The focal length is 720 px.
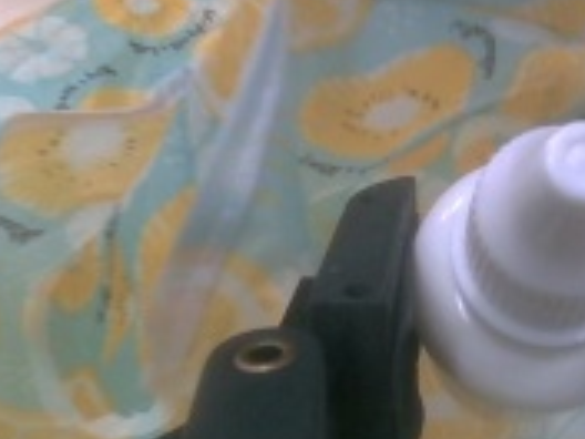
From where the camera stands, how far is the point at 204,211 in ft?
1.00

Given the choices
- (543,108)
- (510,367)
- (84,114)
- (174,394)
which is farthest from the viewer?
(84,114)

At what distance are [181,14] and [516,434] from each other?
0.856ft

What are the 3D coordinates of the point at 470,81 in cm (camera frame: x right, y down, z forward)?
(8.0, -6.2, 31.7)

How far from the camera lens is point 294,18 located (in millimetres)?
371

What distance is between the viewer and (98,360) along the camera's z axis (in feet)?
0.87

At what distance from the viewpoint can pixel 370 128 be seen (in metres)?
0.32

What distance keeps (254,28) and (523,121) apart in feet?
0.49

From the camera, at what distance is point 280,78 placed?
0.35 meters

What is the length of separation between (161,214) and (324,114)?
8.3cm

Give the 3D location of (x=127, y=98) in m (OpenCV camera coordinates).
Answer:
(-0.070, -0.054, 0.339)

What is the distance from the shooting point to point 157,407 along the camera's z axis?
0.25m

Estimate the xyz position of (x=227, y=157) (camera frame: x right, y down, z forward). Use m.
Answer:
(-0.026, -0.026, 0.321)

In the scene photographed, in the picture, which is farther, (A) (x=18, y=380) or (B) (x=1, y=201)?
(B) (x=1, y=201)

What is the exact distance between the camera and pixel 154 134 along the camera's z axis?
1.087ft

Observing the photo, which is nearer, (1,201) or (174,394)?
(174,394)

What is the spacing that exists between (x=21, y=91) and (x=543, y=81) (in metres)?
0.23

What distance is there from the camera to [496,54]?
1.028 ft

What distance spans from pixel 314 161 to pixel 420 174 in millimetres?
46

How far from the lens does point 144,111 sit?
33.7cm

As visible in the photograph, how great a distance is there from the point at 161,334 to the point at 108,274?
0.117 ft

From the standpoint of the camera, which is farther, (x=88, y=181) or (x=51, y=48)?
(x=51, y=48)

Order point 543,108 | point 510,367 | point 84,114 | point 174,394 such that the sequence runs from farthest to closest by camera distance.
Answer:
point 84,114 → point 543,108 → point 174,394 → point 510,367
